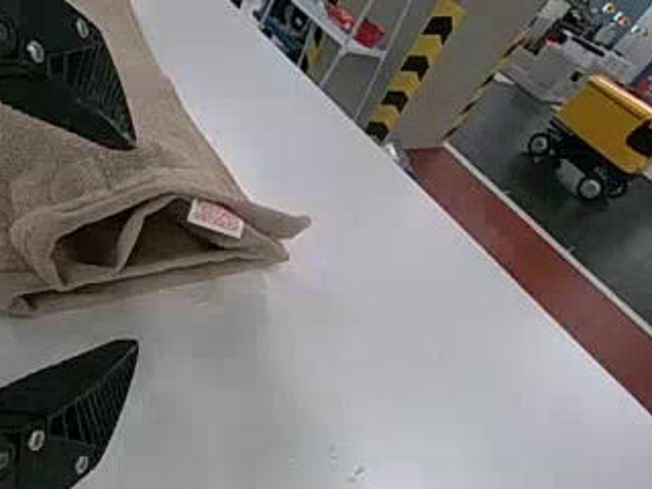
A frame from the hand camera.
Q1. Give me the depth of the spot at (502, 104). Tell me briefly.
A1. From where the picture was taken, the spot at (502, 104) is about 467.4 cm away.

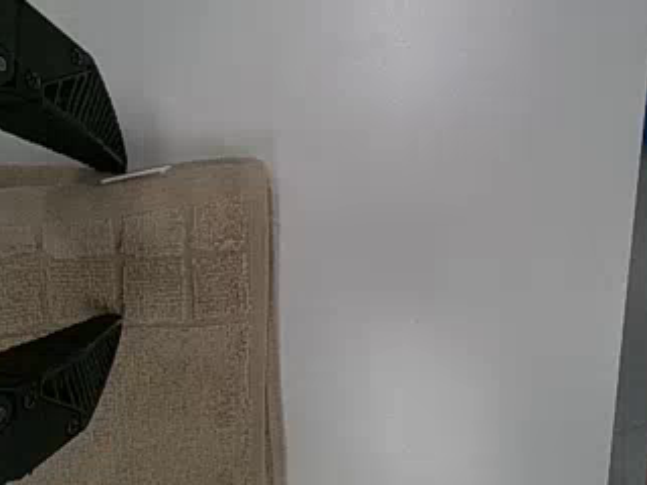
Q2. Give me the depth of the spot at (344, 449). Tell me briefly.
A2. From where the picture was taken, the spot at (344, 449) is about 25.5 cm away.

